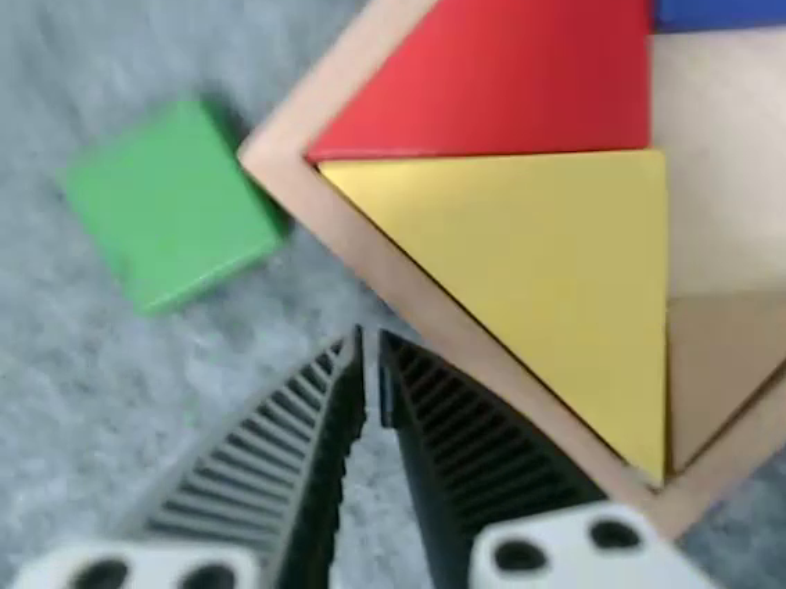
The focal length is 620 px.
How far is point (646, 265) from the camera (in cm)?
12.7
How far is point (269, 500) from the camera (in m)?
0.083
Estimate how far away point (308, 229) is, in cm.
14.0
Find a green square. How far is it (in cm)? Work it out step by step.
Location: (168, 201)
Opposite edges: (136, 126), (223, 278)
Size in the image = sqrt((223 - 136)**2 + (278 - 126)**2) = 175 px
Real size ~ 3.6 cm
Distance from the camera = focal length * real size / size in the image = 620 * 3.6 / 175 = 12.8 cm
